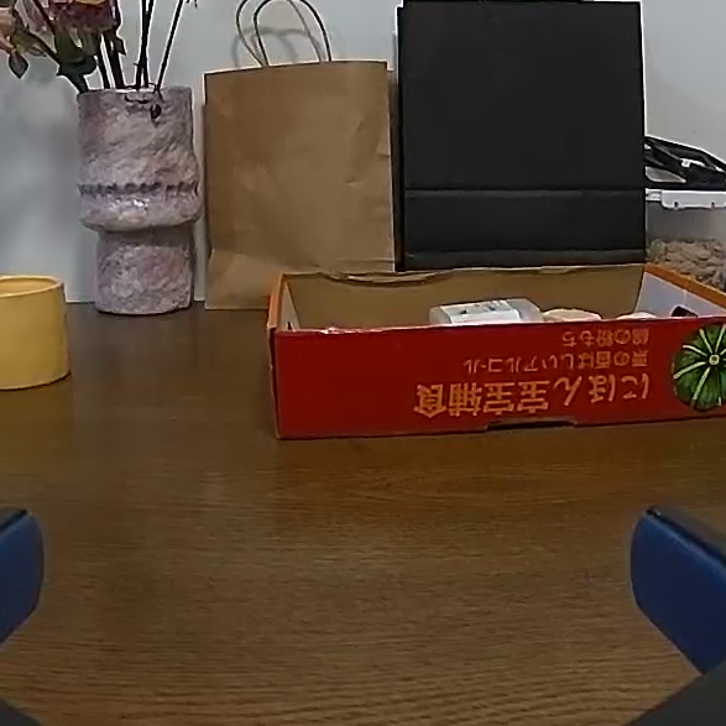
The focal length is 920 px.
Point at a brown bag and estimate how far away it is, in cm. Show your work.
Pixel: (297, 179)
Edges: (205, 149), (390, 145)
Span in the image = sqrt((390 - 205)^2 + (149 - 145)^2) = 185 px
Actual span: about 20.6 cm
Distance = focal length * actual span / span in the image = 920 * 20.6 / 185 = 102.4 cm
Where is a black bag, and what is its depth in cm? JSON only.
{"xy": [520, 130], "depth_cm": 91.7}
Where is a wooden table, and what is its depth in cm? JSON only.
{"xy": [344, 526], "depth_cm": 44.8}
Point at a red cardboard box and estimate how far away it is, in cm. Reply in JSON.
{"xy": [517, 377], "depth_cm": 56.4}
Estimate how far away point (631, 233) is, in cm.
92.4
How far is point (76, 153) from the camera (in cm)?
105.0
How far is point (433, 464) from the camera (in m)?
0.53
